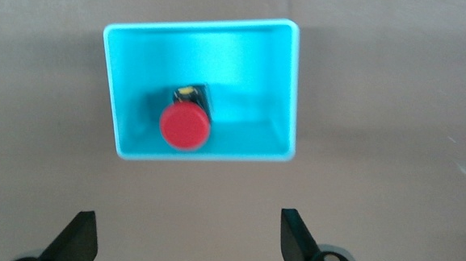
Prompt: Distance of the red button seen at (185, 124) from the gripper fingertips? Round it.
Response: About 8 centimeters

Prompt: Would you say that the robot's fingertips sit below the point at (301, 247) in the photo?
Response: No

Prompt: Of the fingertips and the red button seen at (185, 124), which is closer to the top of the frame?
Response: The red button seen at (185, 124)

